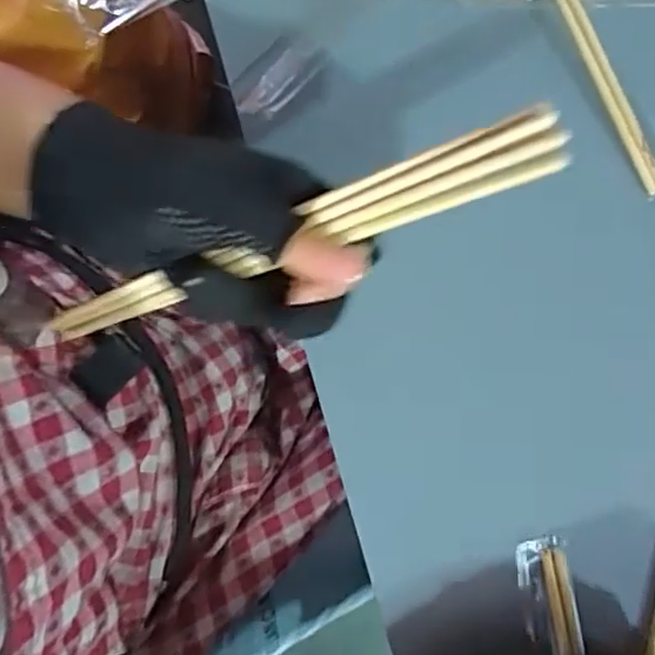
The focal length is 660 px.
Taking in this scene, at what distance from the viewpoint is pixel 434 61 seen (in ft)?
1.26

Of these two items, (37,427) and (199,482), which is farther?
(199,482)

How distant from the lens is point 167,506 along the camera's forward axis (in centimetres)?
42.1

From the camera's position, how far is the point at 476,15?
1.228 ft

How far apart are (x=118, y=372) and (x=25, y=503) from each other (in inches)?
4.87

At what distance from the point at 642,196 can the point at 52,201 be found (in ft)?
1.01

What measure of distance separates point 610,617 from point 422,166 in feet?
0.82

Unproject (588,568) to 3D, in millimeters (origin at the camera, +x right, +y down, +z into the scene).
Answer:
(139, 125, 350)

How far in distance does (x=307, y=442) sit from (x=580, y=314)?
19.8 centimetres

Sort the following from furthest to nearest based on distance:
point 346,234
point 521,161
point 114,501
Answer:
point 114,501 → point 346,234 → point 521,161

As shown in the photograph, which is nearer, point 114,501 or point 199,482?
point 114,501

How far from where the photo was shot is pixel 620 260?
14.76 inches

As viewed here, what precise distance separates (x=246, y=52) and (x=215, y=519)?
28.9 centimetres

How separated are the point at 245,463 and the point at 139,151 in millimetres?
239

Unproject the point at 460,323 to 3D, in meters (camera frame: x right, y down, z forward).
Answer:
(0.084, -0.003, 0.405)

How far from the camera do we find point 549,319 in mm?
391

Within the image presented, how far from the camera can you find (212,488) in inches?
17.59

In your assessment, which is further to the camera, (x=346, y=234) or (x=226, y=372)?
(x=226, y=372)

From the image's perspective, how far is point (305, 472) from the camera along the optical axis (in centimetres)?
43.8

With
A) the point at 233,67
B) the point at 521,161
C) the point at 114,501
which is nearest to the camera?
the point at 521,161

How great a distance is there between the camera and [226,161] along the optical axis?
27.5cm

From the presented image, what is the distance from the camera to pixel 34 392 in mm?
304

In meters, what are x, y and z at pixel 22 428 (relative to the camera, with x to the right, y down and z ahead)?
(-0.123, 0.040, 0.299)
